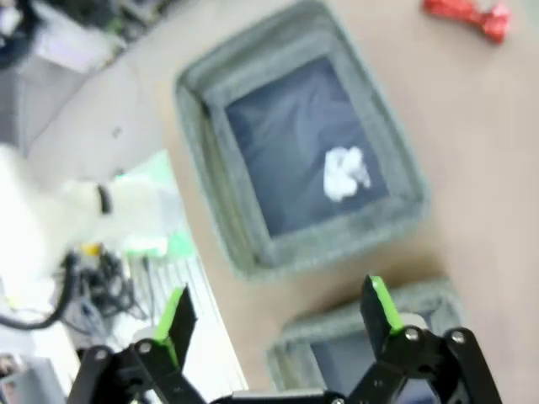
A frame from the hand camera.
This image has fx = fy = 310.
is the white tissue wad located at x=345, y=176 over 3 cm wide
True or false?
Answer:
True.
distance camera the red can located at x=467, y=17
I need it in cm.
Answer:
26.6 cm.
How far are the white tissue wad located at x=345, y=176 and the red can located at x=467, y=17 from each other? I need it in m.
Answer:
0.267 m.
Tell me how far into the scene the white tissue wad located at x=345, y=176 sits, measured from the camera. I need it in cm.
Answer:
34.4 cm.
